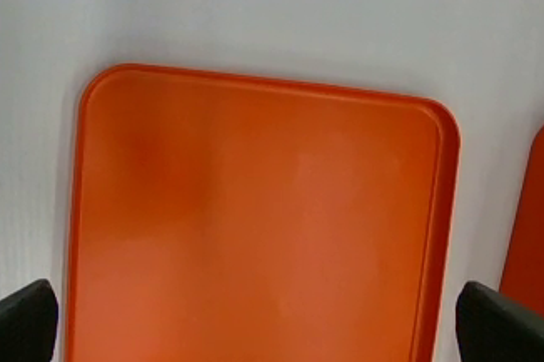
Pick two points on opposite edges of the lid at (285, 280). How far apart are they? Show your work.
True size: about 19.2 cm
Edges: (67, 264), (442, 293)
Apparent size = sqrt((442 - 67)^2 + (293 - 264)^2) = 376 px
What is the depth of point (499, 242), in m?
0.360
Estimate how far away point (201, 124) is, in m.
0.294
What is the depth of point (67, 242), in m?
0.284
